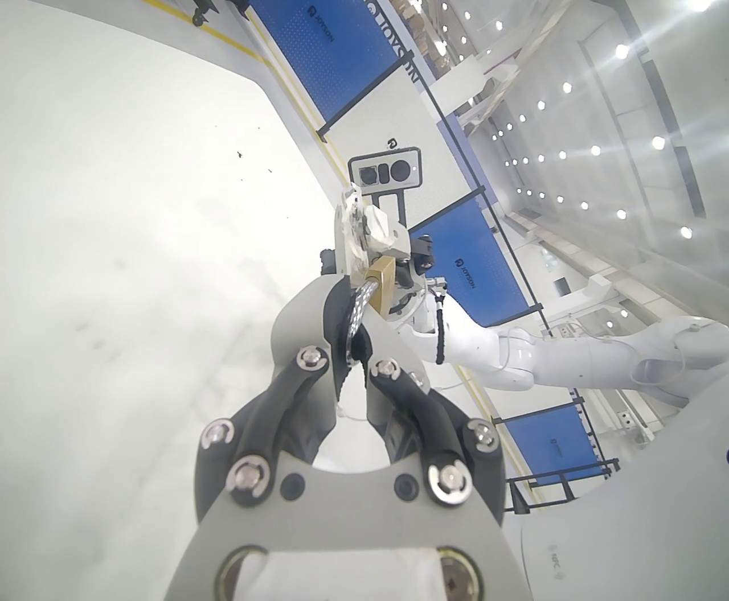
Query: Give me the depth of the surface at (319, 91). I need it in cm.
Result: 264.7 cm
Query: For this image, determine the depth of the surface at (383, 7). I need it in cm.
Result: 227.7 cm
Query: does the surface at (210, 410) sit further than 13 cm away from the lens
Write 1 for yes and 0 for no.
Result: 1
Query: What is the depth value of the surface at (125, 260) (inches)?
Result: 9.2 in
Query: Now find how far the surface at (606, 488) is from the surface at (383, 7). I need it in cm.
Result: 348.6 cm
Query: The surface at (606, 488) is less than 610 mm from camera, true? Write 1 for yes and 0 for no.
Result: 1
